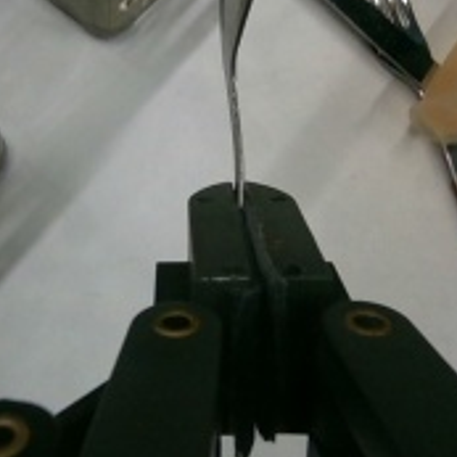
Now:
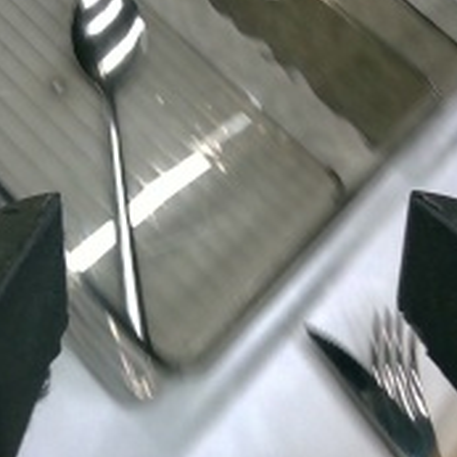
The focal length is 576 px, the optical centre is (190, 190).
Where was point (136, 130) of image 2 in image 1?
out of view
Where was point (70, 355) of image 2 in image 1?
[38, 0]
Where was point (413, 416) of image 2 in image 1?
[404, 27]
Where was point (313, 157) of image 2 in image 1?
out of view
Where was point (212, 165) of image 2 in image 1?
out of view
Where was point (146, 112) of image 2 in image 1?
out of view
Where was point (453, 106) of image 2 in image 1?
out of view
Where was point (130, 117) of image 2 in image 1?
out of view
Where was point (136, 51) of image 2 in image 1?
out of view
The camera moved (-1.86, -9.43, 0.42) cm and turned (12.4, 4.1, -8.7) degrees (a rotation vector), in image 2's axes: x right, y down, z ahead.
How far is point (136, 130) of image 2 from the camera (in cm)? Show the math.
In image 1: out of view, so can't triangulate
Estimated depth ≈ 26.6 cm
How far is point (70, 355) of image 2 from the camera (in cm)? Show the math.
In image 1: (38, 0)
Lens distortion: small
Corrected for the turn = (38, 0) rotated by (-12.4, -4.1, 8.7) degrees = (22, 105)
Shift in y = 105 - 355 = -250 px
Pixels from centre = 105 - 190 = -85 px
Depth = (focal length · move down - pixels from centre · move ahead) / shift = (576 · (-9.43) - (-85) · 0.42) / (-250) = (-5431.68 - (-35.7)) / (-250) = -5395.98 / (-250) = 21.6 cm
